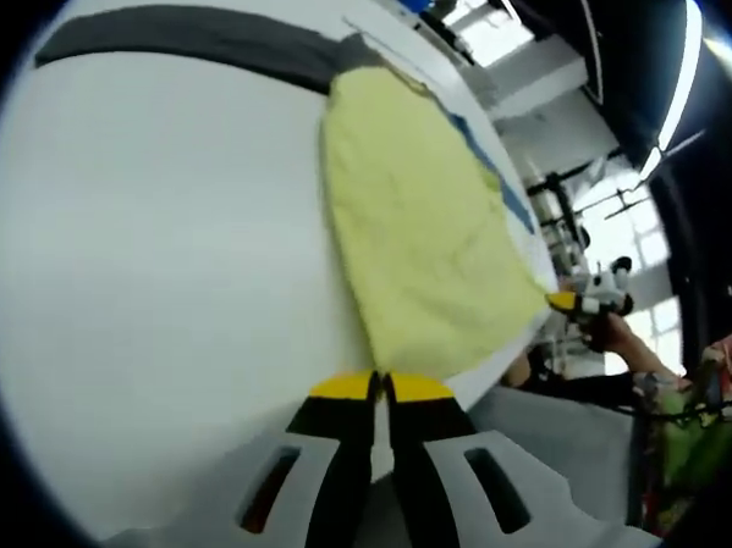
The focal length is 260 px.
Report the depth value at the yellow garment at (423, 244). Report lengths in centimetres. 19.5 cm
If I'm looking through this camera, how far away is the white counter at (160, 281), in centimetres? 7.9 cm
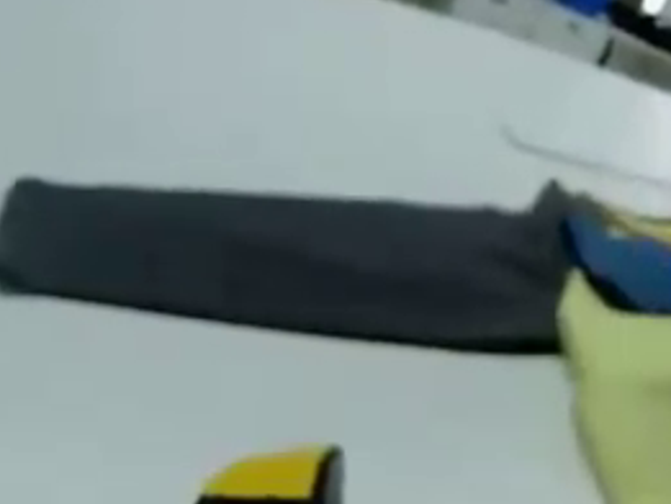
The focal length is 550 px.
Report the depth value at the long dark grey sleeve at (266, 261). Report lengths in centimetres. 28.5 cm
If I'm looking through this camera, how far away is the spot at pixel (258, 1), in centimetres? 72.7 cm
